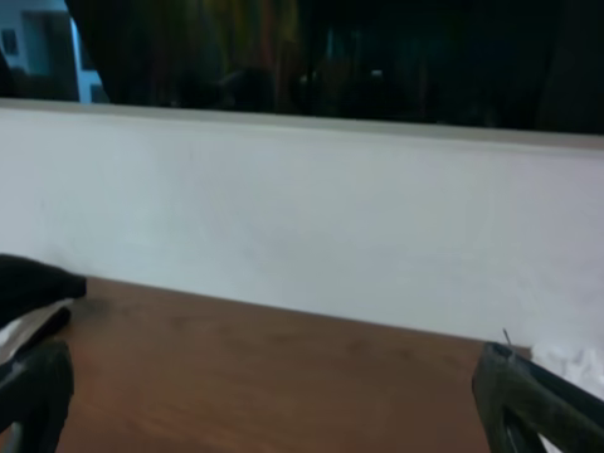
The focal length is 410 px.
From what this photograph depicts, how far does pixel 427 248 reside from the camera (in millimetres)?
748

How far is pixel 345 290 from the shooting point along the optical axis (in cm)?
80.2

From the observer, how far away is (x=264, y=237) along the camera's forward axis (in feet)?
2.61

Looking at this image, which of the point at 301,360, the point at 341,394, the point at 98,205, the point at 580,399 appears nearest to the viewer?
the point at 580,399

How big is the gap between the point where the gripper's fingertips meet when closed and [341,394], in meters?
0.58

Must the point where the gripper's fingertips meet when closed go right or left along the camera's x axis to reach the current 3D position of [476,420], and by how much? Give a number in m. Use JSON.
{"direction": "right", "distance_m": 0.255}

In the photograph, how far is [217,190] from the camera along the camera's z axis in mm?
781

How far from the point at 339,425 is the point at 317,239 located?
32.7 cm

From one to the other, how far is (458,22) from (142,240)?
711 millimetres

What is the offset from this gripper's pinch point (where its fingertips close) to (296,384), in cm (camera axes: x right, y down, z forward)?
(-0.3, 21.2, 54.4)

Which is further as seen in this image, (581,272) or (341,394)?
(581,272)

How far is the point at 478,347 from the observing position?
766 mm

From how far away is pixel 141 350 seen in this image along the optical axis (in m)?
0.68

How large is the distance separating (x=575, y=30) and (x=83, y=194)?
92.7 centimetres

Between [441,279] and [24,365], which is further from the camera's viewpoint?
[441,279]

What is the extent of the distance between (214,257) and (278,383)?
0.30 m

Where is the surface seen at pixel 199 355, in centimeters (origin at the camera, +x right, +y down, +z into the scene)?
(-17.5, 21.9, 68.3)

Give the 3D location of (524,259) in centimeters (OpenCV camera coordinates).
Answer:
(37.9, 5.7, 72.6)

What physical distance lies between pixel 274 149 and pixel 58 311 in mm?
492

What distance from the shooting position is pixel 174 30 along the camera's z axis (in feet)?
2.44

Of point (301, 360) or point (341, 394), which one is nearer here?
point (341, 394)

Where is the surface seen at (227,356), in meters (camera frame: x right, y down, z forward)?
(-0.128, 0.221, 0.686)

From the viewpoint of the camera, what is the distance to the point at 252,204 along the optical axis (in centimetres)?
77.8

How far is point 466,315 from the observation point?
2.550ft

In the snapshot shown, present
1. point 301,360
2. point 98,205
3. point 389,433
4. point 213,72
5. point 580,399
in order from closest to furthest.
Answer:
point 580,399, point 389,433, point 301,360, point 213,72, point 98,205

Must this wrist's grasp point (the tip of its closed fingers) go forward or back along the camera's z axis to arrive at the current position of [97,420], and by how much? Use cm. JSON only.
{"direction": "forward", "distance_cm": 44.3}

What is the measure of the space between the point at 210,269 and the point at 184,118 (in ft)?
1.01
